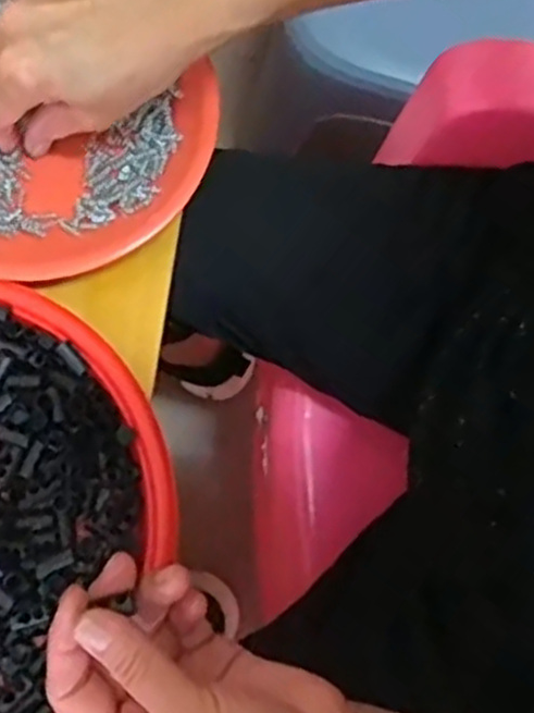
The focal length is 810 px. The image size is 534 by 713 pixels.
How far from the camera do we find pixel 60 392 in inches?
15.57

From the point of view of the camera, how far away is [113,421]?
39.5 cm

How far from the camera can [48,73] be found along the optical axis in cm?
35.2

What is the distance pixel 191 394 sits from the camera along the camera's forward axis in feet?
2.971

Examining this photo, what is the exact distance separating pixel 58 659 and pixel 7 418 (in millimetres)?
116

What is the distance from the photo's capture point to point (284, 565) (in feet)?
2.074

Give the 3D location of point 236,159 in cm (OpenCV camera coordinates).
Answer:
(-2.1, -12.8, 50.9)

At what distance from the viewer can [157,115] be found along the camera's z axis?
43.9cm

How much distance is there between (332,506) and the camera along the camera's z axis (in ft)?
2.049

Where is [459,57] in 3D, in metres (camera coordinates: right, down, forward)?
(0.116, -0.184, 0.483)

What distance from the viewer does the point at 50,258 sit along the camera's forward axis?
40.9 centimetres

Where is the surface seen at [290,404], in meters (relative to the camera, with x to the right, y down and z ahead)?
(0.016, 0.033, 0.618)

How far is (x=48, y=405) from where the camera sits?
1.289ft
